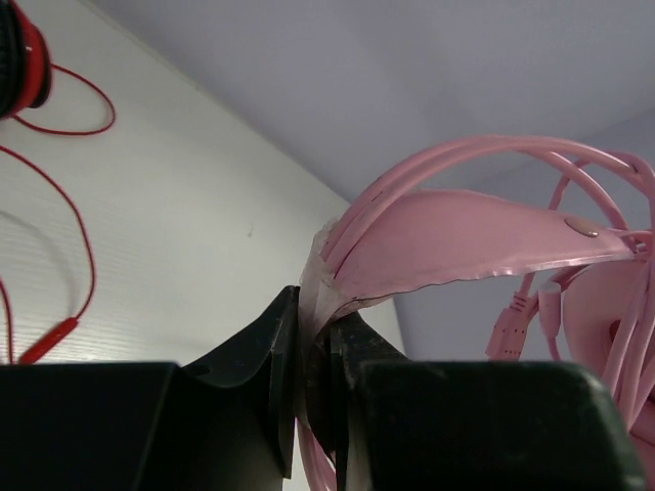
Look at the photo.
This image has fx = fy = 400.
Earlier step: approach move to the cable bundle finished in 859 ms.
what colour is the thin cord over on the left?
red
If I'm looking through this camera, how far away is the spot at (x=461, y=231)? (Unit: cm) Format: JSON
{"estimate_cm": 11.3}
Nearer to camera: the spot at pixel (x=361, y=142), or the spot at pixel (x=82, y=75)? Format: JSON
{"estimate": "spot at pixel (x=82, y=75)"}
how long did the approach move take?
859 ms
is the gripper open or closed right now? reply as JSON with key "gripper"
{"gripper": "closed"}
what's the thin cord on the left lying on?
a white, table-like surface
